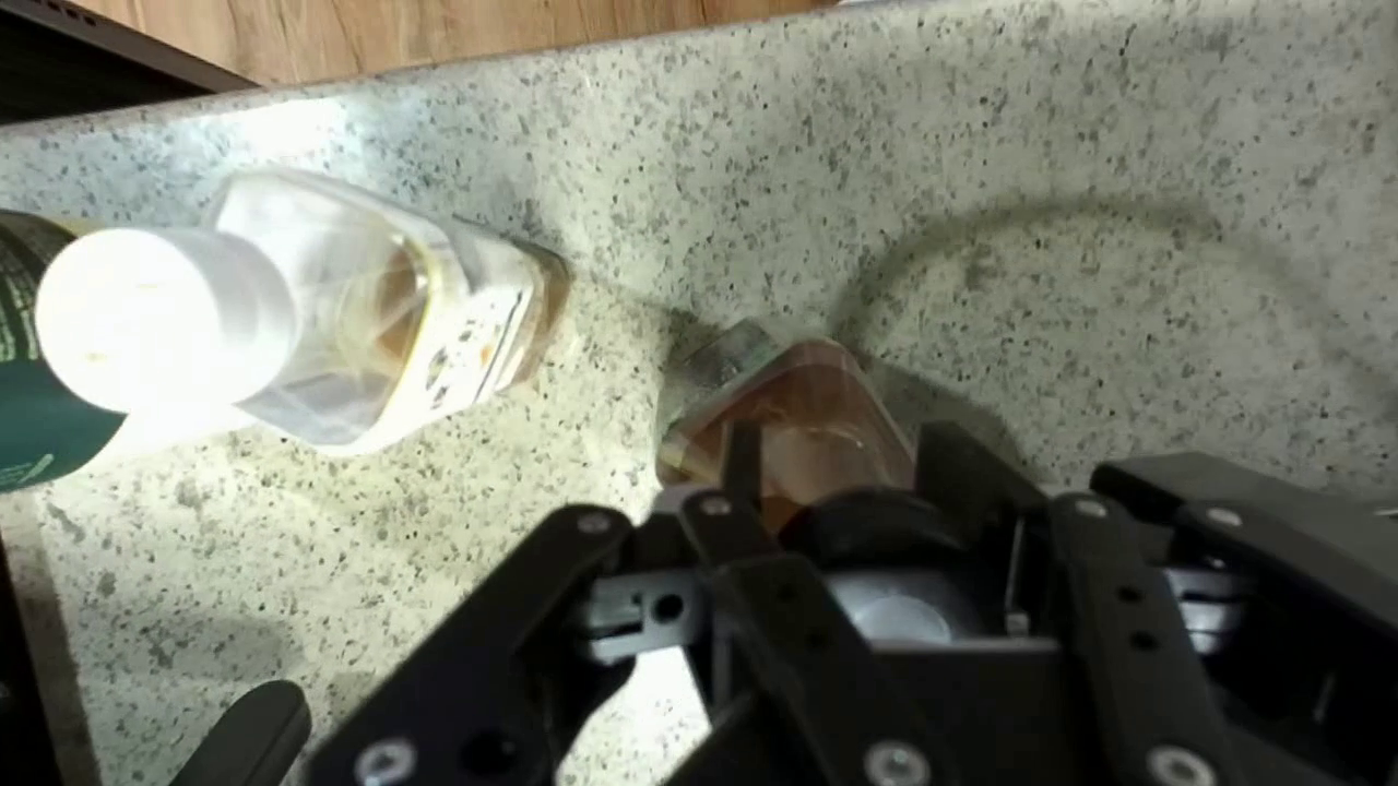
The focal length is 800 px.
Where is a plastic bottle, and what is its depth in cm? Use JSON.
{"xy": [336, 312], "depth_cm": 16.2}
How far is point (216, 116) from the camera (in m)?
0.335
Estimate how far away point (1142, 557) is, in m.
0.108
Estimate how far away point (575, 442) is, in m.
0.351
